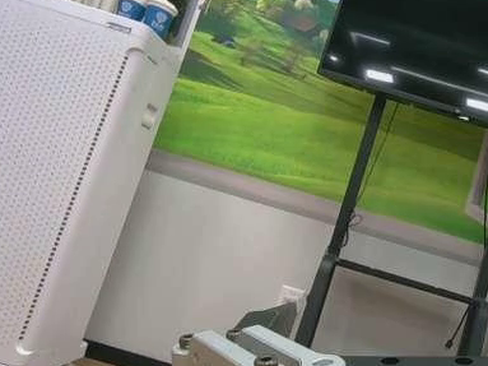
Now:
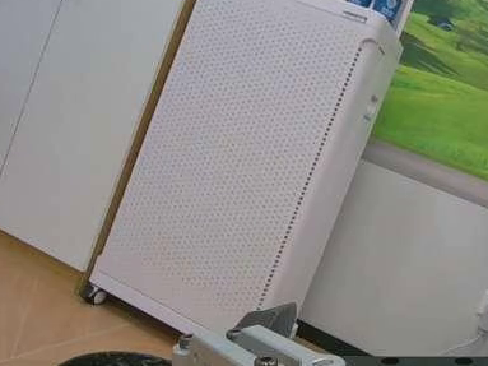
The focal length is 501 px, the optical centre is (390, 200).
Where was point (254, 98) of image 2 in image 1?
[13, 107]
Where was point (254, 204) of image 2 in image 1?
[17, 214]
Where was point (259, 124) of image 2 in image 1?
[20, 132]
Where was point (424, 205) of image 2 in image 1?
[219, 211]
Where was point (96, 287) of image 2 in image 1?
out of view
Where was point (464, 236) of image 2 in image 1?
[259, 237]
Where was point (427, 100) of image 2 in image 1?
[215, 112]
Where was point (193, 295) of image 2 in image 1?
out of view
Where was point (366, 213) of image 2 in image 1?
[161, 224]
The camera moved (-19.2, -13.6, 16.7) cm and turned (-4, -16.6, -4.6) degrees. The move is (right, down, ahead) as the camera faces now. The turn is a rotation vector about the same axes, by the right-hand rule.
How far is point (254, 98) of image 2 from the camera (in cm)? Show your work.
Match in image 1: (13, 107)
Lens distortion: too large to triangulate
Depth by eye ≈ 134.9 cm
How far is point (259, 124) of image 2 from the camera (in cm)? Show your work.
Match in image 1: (20, 132)
Lens distortion: too large to triangulate
Depth by eye ≈ 134.3 cm
